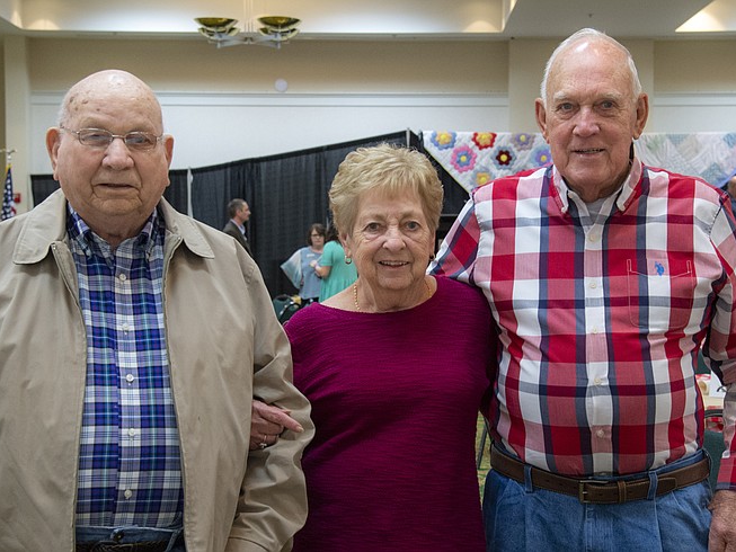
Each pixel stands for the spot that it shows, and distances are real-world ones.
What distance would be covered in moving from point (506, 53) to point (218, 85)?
4.05 metres

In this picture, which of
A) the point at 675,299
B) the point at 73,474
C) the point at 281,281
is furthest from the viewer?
the point at 281,281

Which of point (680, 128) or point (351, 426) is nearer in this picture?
point (351, 426)

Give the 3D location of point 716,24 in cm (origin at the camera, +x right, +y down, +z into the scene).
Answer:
(451, -326, 1135)

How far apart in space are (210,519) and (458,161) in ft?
30.0

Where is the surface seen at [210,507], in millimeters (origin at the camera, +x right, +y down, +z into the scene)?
(-290, 425, 1599)

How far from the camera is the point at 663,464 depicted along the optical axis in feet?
5.94

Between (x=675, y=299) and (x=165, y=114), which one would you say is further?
(x=165, y=114)

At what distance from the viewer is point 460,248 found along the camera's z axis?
2.09 metres

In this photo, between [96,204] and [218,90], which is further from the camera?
[218,90]

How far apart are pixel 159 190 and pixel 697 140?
10.4 m

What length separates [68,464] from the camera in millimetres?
1516

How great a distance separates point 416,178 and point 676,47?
1145cm

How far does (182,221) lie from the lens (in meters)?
1.80

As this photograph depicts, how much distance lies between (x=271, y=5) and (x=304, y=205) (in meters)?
2.72

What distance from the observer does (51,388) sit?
1.53m

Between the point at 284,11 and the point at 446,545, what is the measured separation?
1049cm

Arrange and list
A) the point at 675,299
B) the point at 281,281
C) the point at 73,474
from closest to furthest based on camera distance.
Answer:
the point at 73,474 → the point at 675,299 → the point at 281,281

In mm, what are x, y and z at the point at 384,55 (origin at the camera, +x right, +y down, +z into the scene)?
(235, -3074, 12183)

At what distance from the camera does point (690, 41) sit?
12083 mm

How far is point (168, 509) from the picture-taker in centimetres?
161

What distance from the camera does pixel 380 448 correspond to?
73.6 inches

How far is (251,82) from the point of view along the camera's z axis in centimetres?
1222
